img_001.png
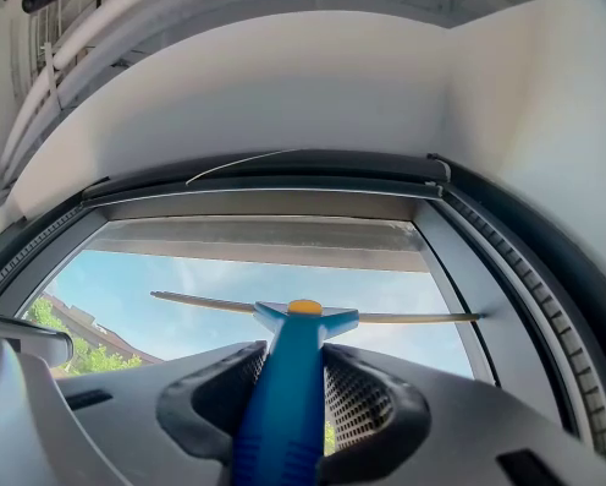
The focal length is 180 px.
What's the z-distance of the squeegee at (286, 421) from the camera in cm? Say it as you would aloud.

six centimetres

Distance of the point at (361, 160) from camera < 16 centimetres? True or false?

false

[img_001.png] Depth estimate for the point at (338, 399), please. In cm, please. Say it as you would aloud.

eight centimetres

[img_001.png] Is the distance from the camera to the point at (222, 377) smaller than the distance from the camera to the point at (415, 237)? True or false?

true

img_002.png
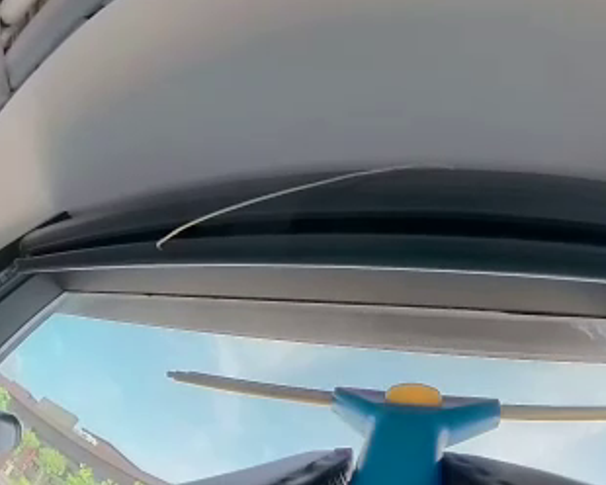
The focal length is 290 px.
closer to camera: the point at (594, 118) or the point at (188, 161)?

the point at (594, 118)

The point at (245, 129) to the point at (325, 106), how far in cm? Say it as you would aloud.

nine centimetres

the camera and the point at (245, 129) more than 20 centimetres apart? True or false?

true

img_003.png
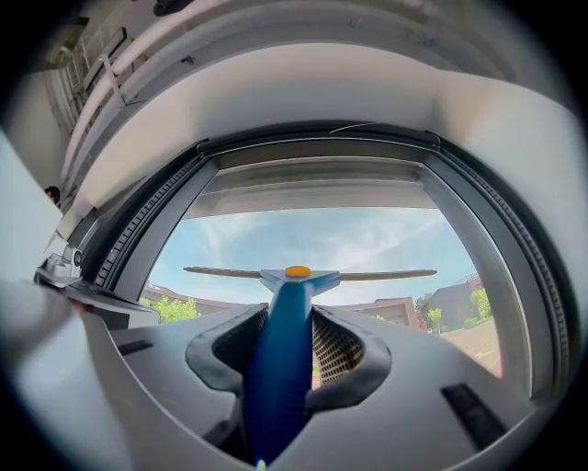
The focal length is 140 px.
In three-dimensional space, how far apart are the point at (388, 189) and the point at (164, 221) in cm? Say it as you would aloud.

sixty-five centimetres

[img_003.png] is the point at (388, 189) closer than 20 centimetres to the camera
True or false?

false

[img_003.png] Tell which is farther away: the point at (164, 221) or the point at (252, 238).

the point at (252, 238)

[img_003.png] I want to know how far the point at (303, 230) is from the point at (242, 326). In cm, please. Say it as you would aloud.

thirty-two centimetres

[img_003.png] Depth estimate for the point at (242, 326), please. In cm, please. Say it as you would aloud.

seven centimetres

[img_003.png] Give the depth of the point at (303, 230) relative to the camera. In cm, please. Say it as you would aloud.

thirty-seven centimetres

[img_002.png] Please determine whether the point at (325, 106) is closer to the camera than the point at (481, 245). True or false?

false

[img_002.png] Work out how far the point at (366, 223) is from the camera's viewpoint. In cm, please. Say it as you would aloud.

eighteen centimetres

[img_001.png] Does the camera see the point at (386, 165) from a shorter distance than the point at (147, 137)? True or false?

true

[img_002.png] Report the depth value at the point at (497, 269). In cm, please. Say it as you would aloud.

thirteen centimetres

